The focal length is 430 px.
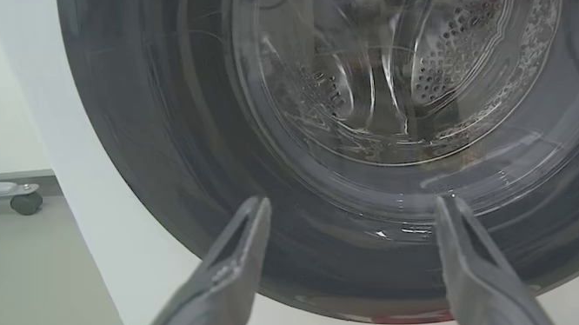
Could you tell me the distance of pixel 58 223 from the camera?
105.3 centimetres

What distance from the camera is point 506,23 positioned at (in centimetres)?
33.3

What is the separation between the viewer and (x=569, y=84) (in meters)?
0.34

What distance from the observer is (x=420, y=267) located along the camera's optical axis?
0.37 meters

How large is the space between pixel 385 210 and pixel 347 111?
0.10 metres

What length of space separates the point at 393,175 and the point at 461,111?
8.4cm

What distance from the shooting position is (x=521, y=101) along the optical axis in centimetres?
35.9

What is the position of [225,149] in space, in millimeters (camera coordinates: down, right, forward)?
(-10, -48, 340)

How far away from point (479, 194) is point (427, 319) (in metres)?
0.13

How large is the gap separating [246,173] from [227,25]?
112mm

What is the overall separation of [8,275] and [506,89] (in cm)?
96.4

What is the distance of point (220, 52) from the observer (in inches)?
12.29

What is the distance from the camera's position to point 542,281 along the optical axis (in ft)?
1.19

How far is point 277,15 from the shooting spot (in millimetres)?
317

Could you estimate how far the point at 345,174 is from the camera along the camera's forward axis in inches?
14.72

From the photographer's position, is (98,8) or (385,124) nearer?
(98,8)

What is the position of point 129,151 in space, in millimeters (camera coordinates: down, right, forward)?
(-7, -116, 330)

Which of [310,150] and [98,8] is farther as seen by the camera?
[310,150]

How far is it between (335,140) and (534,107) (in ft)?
0.60

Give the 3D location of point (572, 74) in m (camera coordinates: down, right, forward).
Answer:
(-0.077, 0.240, 0.335)
